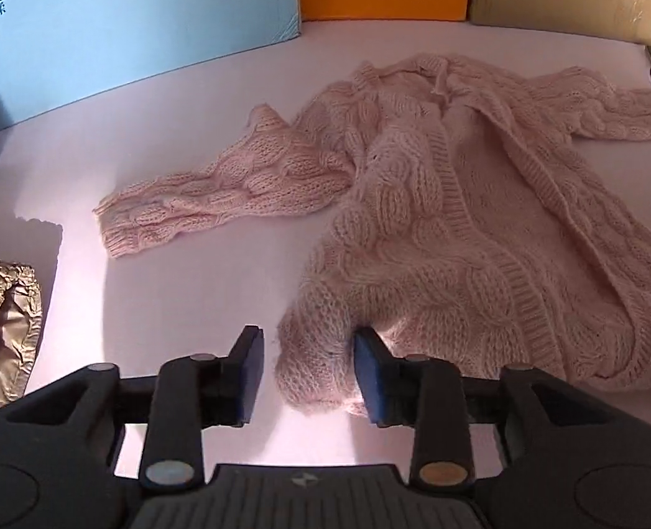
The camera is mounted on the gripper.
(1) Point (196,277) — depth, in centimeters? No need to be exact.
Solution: 28 cm
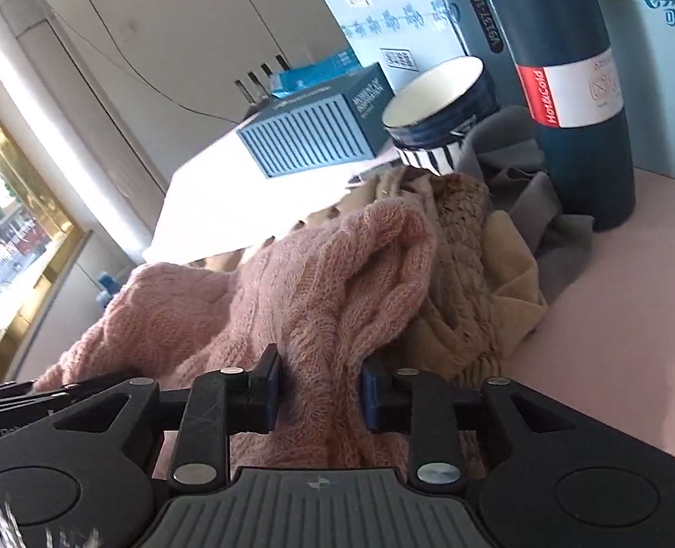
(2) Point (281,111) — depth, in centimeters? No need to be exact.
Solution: 54 cm
